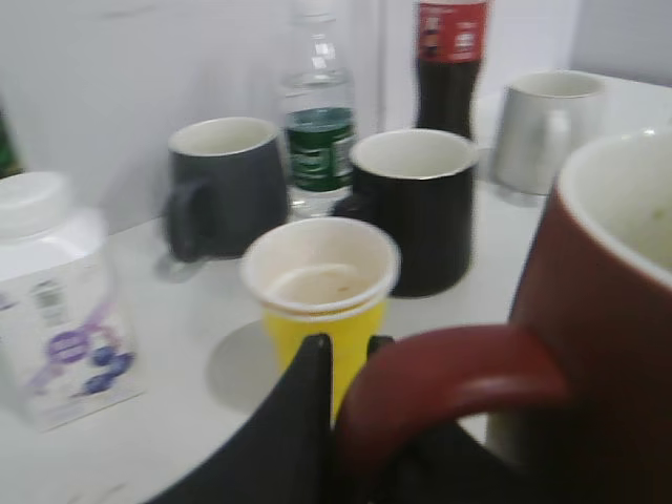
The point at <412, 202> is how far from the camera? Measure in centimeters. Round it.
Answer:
Approx. 31 centimeters
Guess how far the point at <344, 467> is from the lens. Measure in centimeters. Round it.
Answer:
Approx. 7 centimeters
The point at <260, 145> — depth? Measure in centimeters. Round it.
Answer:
Approx. 36 centimeters
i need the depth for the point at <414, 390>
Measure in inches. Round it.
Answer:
Approx. 3 inches
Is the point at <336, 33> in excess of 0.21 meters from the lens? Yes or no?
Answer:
Yes
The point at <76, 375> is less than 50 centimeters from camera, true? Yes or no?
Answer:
Yes
